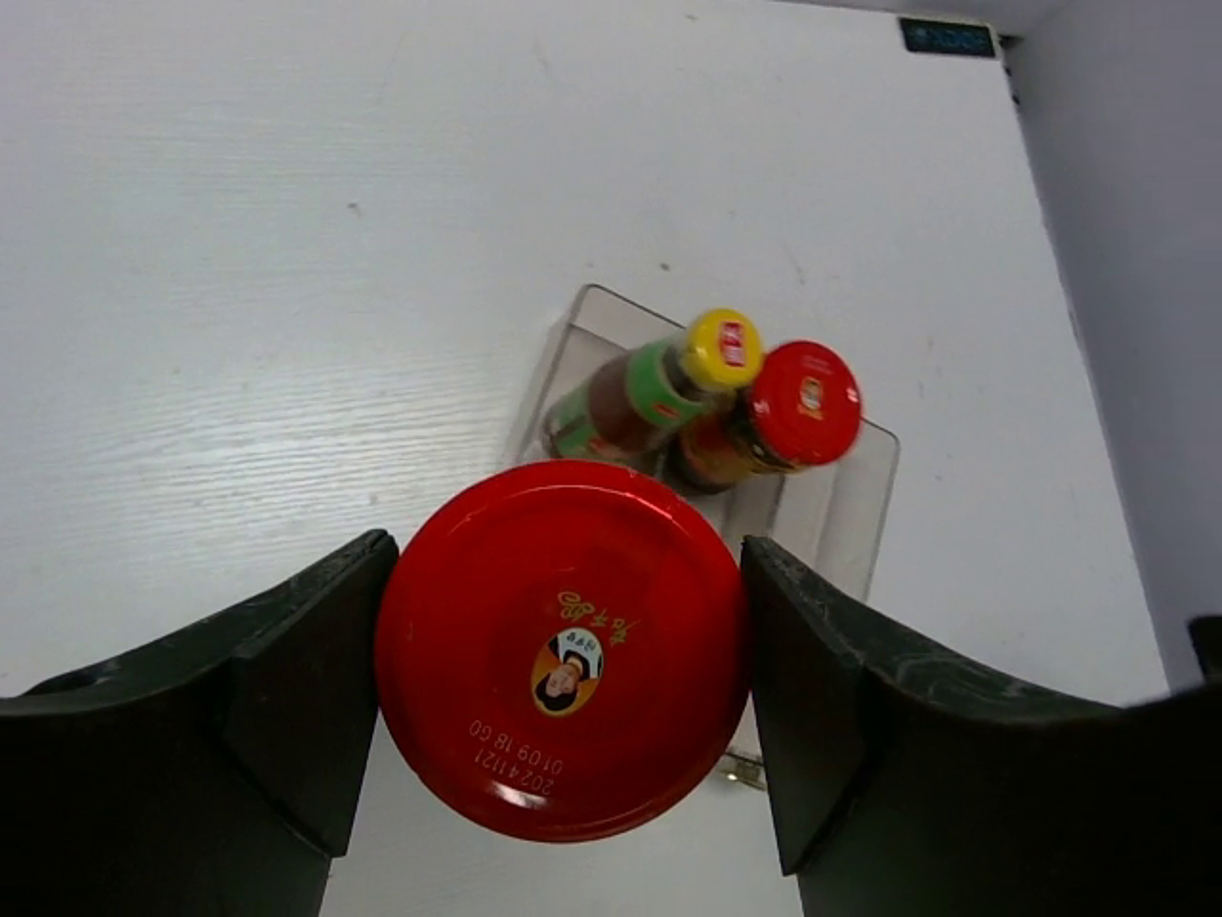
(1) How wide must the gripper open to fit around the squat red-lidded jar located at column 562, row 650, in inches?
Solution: ~2.5 in.
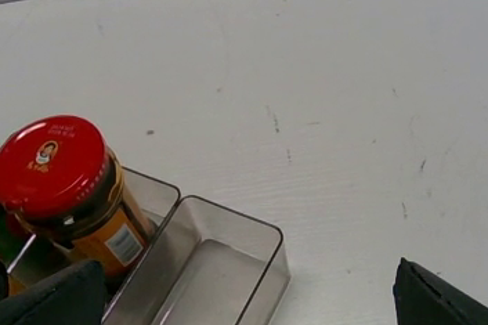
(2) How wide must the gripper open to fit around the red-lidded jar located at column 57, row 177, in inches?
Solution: ~2.3 in.
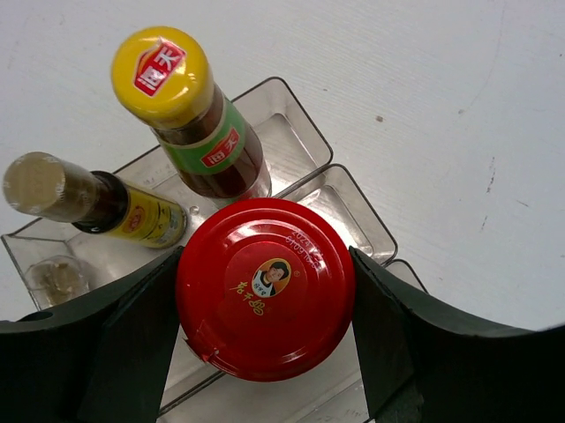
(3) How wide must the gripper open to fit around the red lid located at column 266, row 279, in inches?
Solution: ~2.5 in.
